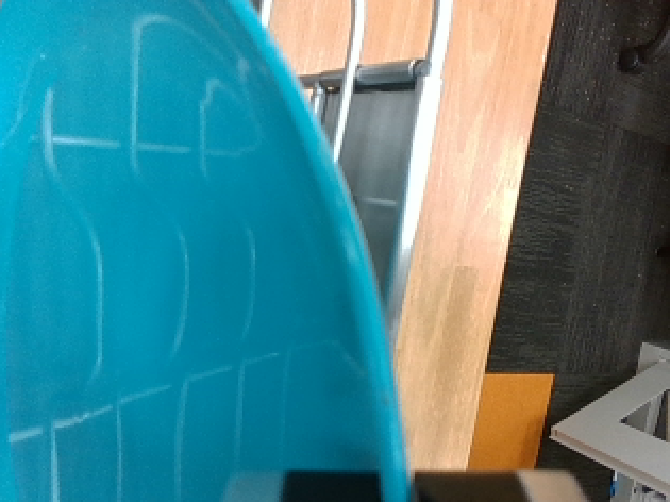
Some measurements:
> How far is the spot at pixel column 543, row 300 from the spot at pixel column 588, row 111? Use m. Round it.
0.5 metres.
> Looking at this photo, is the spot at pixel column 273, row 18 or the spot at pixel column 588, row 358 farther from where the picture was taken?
The spot at pixel column 588, row 358.
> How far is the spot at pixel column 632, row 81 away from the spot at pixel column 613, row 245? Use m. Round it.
0.4 metres.
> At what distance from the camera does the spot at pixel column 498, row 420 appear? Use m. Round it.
1.5 metres.
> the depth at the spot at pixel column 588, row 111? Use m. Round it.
1.5 metres.
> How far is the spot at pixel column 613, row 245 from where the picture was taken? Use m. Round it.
1.6 metres.
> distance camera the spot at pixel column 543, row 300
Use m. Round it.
1.5 metres.
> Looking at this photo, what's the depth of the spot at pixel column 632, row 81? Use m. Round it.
1.6 metres.
